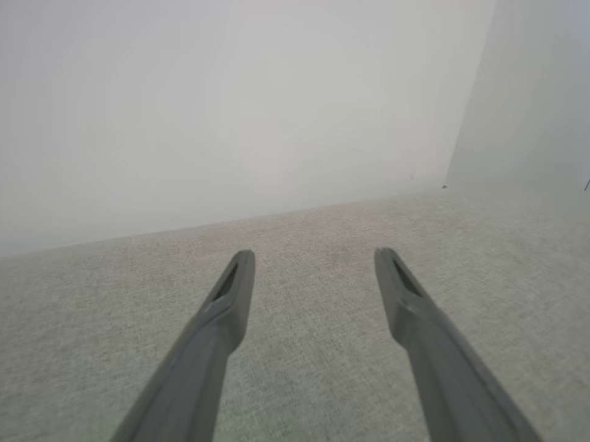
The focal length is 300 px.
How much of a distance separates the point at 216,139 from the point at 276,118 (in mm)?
90

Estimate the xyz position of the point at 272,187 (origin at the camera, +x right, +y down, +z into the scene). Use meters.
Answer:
(-0.035, -0.053, 0.475)

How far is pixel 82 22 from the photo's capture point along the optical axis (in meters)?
0.293

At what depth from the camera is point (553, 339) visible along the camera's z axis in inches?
6.61

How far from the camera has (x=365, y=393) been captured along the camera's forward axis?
5.67 inches

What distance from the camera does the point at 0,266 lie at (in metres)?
0.241

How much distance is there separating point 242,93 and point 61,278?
285 millimetres

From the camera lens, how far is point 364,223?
299 millimetres

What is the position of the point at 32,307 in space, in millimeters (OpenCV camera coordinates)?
(-165, 55, 198)

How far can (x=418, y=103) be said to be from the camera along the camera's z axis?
0.532 m

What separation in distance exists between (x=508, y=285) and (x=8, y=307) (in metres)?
0.336

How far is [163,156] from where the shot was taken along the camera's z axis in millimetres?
386

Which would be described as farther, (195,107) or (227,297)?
(195,107)

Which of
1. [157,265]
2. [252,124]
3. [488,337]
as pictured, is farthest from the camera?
[252,124]

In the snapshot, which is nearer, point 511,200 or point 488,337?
point 488,337

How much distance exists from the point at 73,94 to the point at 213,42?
159 mm

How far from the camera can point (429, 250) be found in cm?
25.2
